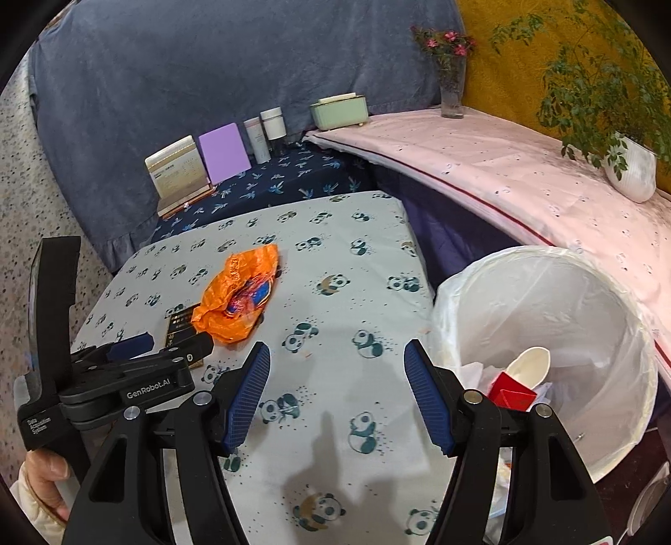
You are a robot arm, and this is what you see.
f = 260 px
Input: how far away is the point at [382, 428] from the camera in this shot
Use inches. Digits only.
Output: 6.6
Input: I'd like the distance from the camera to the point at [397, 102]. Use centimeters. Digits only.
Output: 92.4
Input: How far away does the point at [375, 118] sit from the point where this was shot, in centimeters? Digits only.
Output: 86.1
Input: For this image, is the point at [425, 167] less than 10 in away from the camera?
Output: no
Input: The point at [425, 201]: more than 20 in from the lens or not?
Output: yes
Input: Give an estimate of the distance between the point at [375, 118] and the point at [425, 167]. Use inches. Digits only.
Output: 24.5
